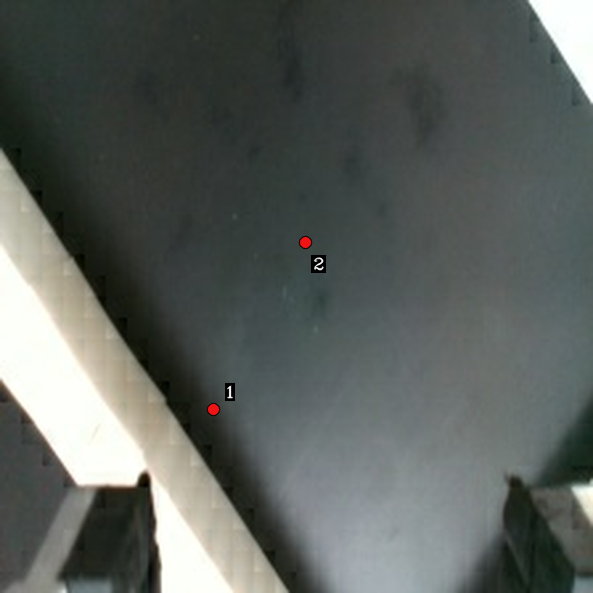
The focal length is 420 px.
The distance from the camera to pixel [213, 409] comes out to 18 cm.
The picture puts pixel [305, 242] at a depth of 17 cm.
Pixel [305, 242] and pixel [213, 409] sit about 6 cm from each other.
